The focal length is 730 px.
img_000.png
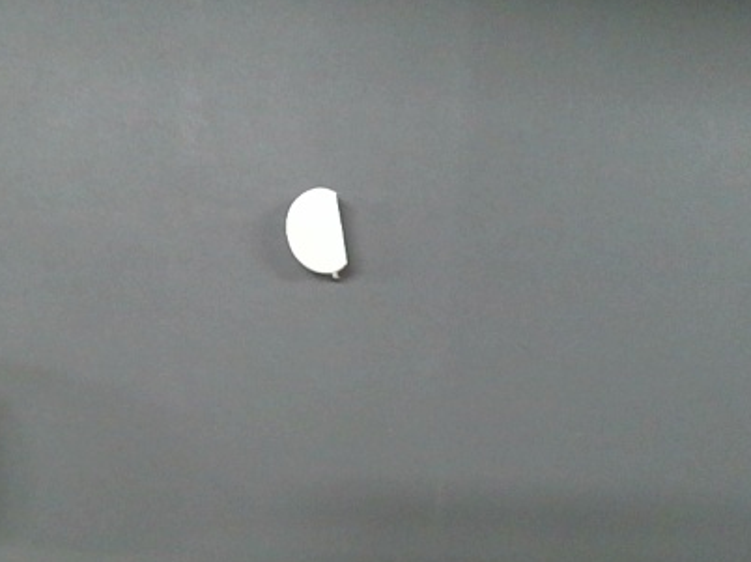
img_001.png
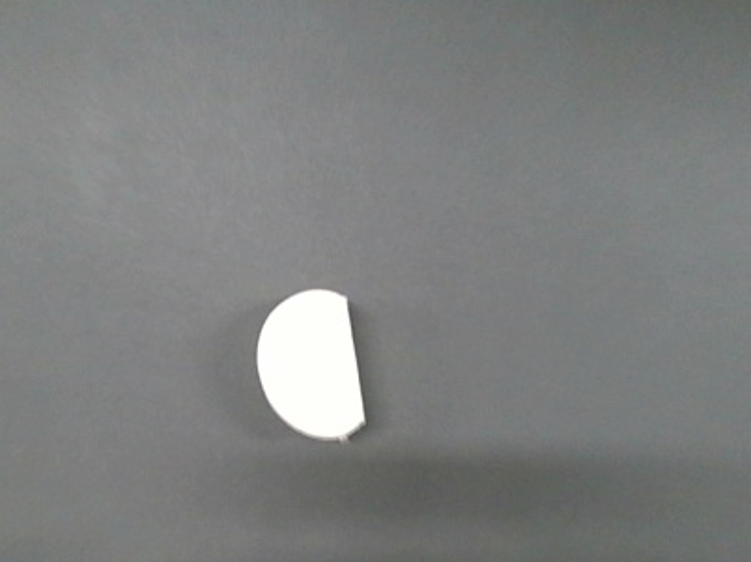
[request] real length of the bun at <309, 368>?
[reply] It comes to about 6.5 centimetres.
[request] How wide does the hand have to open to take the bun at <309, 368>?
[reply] Close to 4.7 centimetres.
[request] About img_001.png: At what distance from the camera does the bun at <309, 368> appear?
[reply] 31.7 centimetres, roughly.
